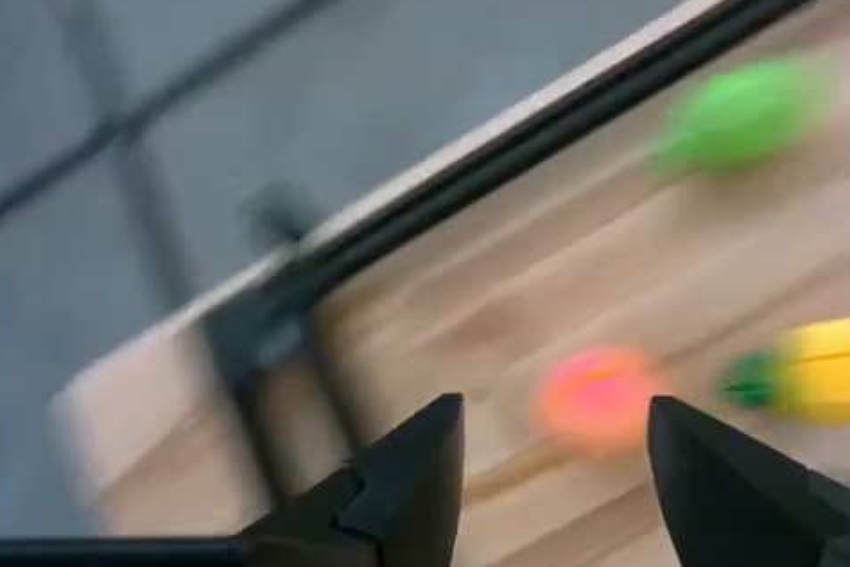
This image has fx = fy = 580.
From the camera's viewpoint, should the pink fruit @ 596,397 be moved left or right to close the sideways gap to the green fruit @ 743,113?
Answer:
right
From the camera's view, does putting your hand on the right side of the pink fruit @ 596,397 and pushing move the pink fruit @ 596,397 toward the green fruit @ 743,113?
Answer:
no
Placing a thin print of this photo face up on a lightbox and looking down, which side would the yellow fruit @ 845,365 appear on: right or left?
Answer:
right
